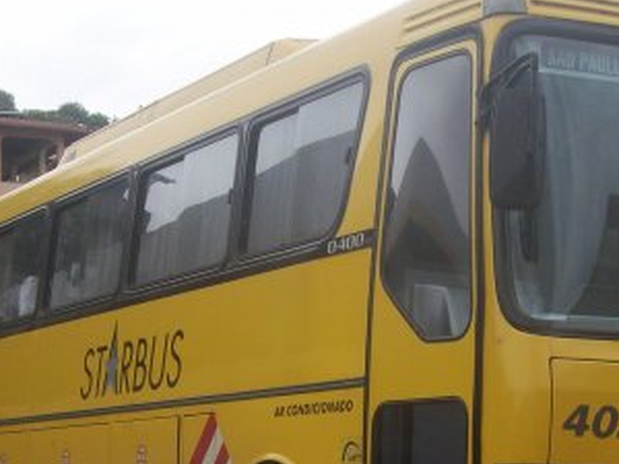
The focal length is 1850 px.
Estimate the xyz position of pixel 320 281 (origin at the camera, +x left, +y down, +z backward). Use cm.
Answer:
(-5, 23, -879)

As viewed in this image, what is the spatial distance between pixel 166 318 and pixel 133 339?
1.70ft

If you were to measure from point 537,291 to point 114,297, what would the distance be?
14.6ft

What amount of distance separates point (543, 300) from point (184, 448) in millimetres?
3237

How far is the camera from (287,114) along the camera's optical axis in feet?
31.8

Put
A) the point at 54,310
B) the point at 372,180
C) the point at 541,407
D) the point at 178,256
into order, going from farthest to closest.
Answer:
the point at 54,310
the point at 178,256
the point at 372,180
the point at 541,407

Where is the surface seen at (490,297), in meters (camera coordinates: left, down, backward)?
(-0.73, 0.27, -7.45)

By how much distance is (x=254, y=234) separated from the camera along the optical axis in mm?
9633

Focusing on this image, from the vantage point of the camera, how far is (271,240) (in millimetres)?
9439

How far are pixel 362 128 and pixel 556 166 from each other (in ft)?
4.55

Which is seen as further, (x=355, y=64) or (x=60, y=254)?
(x=60, y=254)

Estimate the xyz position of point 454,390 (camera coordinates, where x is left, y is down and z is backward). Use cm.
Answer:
(-59, 65, -754)

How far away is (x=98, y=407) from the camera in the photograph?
11.4 metres

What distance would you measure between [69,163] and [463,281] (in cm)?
619

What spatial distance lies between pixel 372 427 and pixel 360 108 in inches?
63.9

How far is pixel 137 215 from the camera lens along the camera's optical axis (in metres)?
11.3

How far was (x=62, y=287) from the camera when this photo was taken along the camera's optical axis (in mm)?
12376

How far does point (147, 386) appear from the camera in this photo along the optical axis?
10663mm

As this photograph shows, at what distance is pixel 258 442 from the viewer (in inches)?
361

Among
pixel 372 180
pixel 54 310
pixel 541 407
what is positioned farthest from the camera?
pixel 54 310

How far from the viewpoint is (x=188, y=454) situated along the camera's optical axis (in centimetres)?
1000

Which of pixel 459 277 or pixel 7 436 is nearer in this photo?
pixel 459 277
